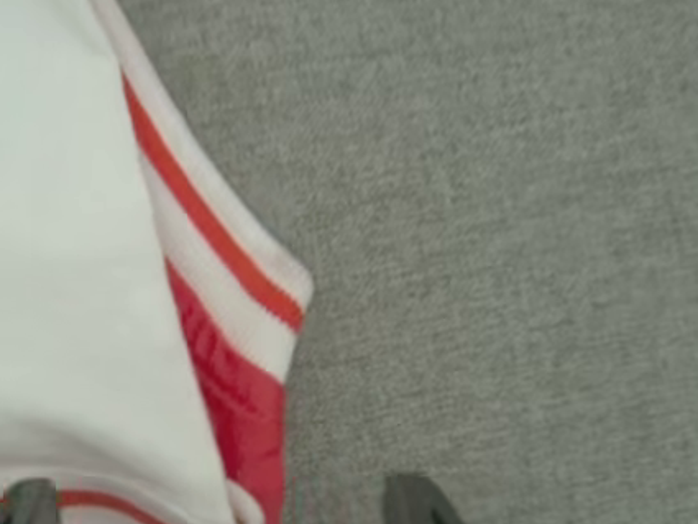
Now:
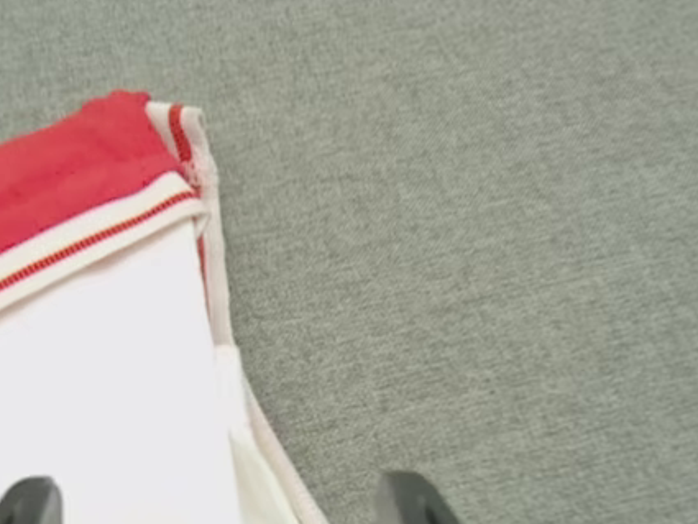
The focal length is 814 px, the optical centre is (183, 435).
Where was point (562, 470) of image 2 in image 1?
out of view
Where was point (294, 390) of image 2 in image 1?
out of view
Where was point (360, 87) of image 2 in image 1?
out of view
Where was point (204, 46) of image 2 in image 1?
out of view
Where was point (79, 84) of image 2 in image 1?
out of view
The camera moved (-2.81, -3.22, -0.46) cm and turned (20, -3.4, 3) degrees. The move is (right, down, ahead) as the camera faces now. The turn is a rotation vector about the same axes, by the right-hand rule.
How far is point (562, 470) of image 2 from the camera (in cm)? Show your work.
In image 1: out of view, so can't triangulate
Depth by eye: about 15.4 cm
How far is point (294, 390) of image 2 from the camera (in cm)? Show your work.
In image 1: out of view, so can't triangulate
Depth by eye: about 16.7 cm
